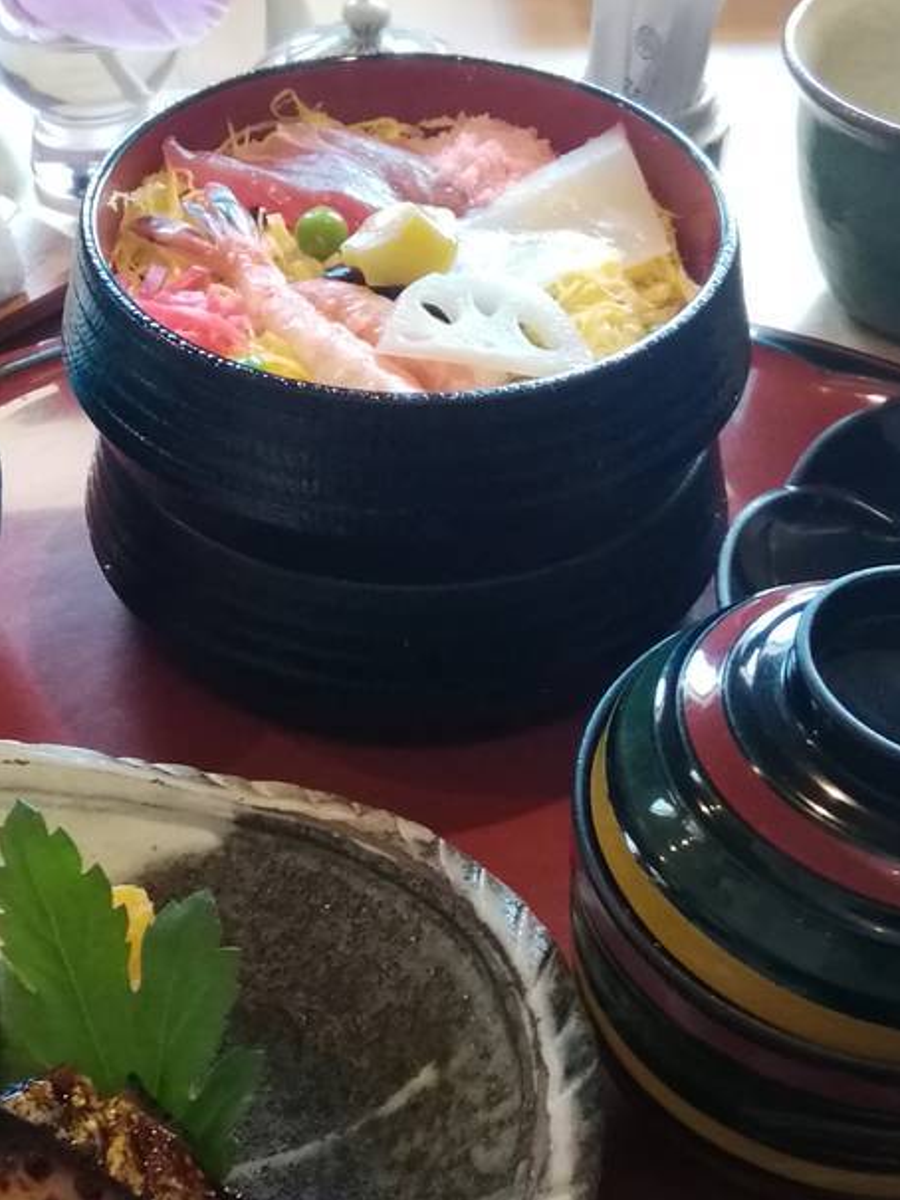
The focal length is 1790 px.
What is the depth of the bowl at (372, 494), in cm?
39.3
